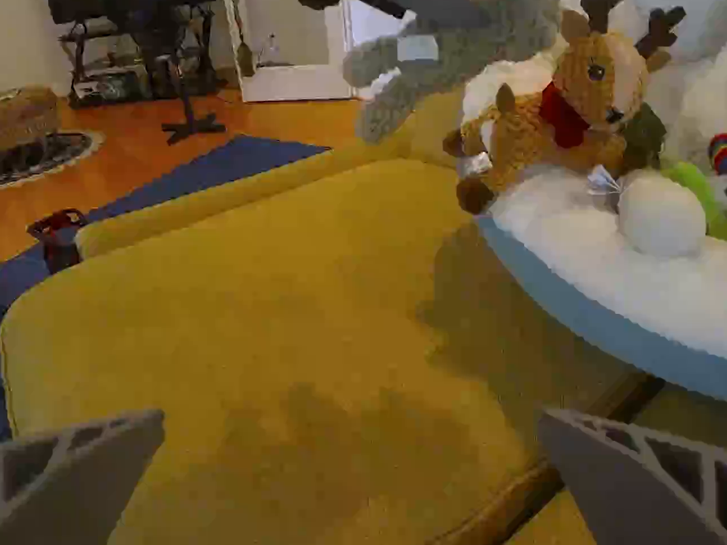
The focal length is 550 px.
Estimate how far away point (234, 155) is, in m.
2.841
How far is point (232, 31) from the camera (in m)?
3.677
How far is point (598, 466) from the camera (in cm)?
8.8
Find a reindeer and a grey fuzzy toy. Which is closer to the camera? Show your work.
Reindeer: at (569, 126), depth ≈ 41.3 cm
Grey fuzzy toy: at (519, 1), depth ≈ 31.4 cm
Depths: 31.4 < 41.3
Answer: grey fuzzy toy
